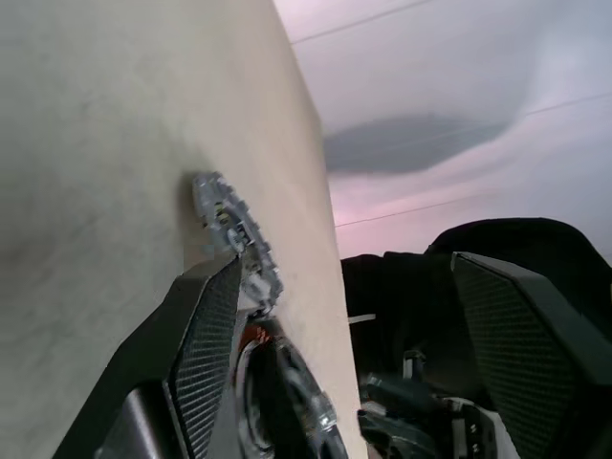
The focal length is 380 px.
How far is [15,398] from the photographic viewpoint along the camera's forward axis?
0.087 m

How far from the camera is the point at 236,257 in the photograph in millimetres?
100

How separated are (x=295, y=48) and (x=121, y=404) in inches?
29.34

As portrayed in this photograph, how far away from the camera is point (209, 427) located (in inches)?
2.95

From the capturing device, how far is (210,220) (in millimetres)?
180

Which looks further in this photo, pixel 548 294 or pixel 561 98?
pixel 561 98

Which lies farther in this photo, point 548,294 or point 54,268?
point 54,268

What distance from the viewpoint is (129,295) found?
0.435 ft

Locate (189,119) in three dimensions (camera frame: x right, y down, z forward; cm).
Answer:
(-6.8, -6.7, 21.8)

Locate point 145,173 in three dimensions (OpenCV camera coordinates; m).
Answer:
(-0.070, -0.026, 0.163)

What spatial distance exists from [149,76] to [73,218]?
10.1 cm

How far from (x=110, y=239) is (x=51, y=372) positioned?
49 mm

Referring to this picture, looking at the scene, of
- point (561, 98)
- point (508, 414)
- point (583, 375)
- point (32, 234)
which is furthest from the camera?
point (561, 98)

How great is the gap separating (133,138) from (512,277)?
15.3cm

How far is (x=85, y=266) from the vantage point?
0.118 meters

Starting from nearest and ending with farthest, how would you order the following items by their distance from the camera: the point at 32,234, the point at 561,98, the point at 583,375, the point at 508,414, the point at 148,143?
the point at 583,375 → the point at 508,414 → the point at 32,234 → the point at 148,143 → the point at 561,98

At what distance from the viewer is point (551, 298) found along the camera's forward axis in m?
0.070

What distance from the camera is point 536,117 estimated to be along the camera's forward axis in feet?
2.801

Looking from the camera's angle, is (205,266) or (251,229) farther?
(251,229)

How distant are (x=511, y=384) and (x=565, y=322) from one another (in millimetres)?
20

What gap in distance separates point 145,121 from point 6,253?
99mm

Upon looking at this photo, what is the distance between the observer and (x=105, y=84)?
0.495ft

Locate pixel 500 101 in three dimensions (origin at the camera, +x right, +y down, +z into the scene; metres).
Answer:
(0.437, -0.296, 0.833)
